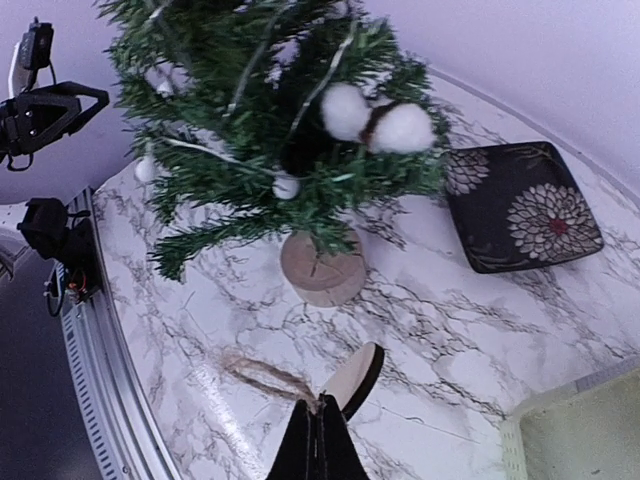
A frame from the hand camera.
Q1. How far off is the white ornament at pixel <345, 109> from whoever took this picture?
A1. 7.9 inches

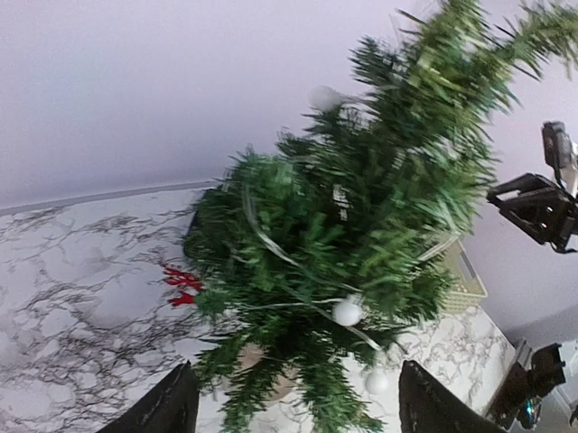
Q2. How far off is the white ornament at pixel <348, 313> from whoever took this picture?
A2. 6.5 inches

